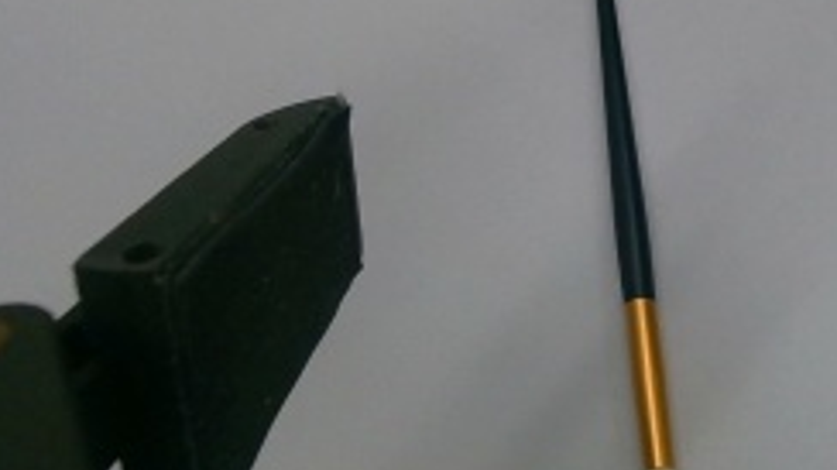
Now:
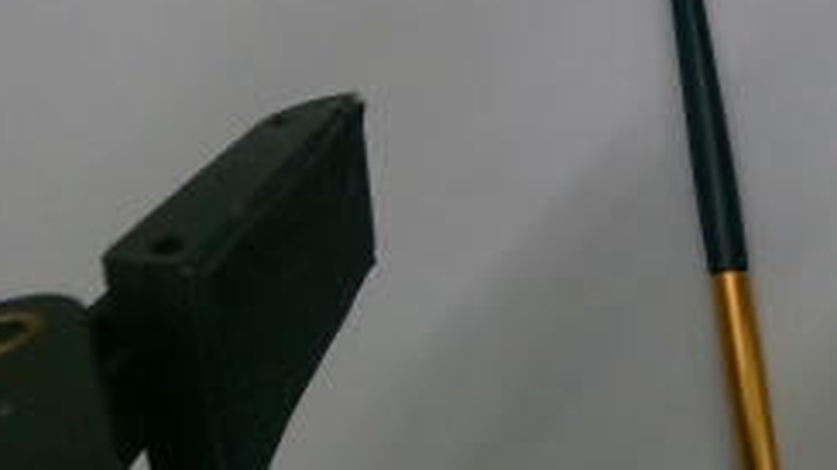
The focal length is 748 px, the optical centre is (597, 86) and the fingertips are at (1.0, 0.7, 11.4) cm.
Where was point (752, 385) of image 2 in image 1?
[654, 390]
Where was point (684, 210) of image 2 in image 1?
[608, 261]
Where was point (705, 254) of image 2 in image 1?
[621, 287]
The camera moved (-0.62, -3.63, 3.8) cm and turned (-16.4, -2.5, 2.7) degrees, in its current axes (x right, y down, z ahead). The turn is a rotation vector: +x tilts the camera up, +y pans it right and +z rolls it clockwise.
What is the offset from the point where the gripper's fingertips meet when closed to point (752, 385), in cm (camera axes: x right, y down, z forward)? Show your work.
Match in image 1: (654, 390)
Lens distortion: small
Corrected for the turn = (654, 390) rotated by (16.4, 2.5, -2.7) degrees = (691, 158)
Shift in y = 158 - 385 = -227 px
Pixels from centre = 158 - 86 = 72 px
Depth = (focal length × move down - pixels from centre × move ahead) / shift = (748 × (-3.63) - 72 × 3.8) / (-227) = (-2715.24 - 273.6) / (-227) = -2988.84 / (-227) = 13.2 cm
Right of the camera = (x - centre x) × depth / focal length = (752 - 597) × 13.2 / 748 = 2.7 cm
Down from the camera = (y - centre y) × depth / focal length = (385 - 86) × 13.2 / 748 = 5.3 cm
Offset = (right, down, depth) - fingertips = (2.7, 5.3, 13.2) - (1.0, 0.7, 11.4) = (1.7, 4.6, 1.8) cm
Between the fingers? no
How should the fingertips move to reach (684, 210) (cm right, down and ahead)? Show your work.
Match in image 1: (608, 261)
Lens distortion: small
Corrected for the turn = (608, 261) rotated by (16.4, 2.5, -2.7) degrees = (643, 42)
Shift in y = 42 - 210 = -168 px
Pixels from centre = 42 - 86 = -44 px
Depth = (focal length × move down - pixels from centre × move ahead) / shift = (748 × (-3.63) - (-44) × 3.8) / (-168) = (-2715.24 - (-167.2)) / (-168) = -2548.04 / (-168) = 15.2 cm
Right of the camera = (x - centre x) × depth / focal length = (684 - 597) × 15.2 / 748 = 1.8 cm
Down from the camera = (y - centre y) × depth / focal length = (210 - 86) × 15.2 / 748 = 2.5 cm
Offset = (right, down, depth) - fingertips = (1.8, 2.5, 15.2) - (1.0, 0.7, 11.4) = (0.8, 1.8, 3.8) cm
Between the fingers? no
